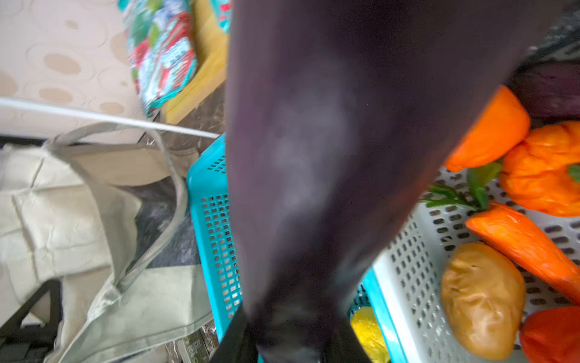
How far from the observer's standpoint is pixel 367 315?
247 mm

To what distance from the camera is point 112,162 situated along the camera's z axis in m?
0.326

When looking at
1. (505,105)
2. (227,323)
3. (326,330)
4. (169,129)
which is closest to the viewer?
(326,330)

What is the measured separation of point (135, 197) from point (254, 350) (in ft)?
0.932

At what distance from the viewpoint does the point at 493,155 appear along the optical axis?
0.165 m

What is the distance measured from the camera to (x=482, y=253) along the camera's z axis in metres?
0.176

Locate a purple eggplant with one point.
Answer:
(314, 157)

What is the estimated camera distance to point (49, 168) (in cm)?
28.9

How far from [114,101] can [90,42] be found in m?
0.182

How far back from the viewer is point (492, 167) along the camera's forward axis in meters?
0.180

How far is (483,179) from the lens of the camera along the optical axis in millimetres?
187

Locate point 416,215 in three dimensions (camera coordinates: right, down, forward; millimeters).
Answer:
(149, 39, 238)

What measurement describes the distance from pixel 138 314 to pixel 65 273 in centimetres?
19.9

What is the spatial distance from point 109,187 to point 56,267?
236 mm

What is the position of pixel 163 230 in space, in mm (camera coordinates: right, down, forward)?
(-180, 68, 288)

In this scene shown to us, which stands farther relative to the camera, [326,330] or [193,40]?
[193,40]

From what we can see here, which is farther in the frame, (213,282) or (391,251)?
(213,282)

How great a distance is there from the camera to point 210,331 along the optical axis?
498 millimetres
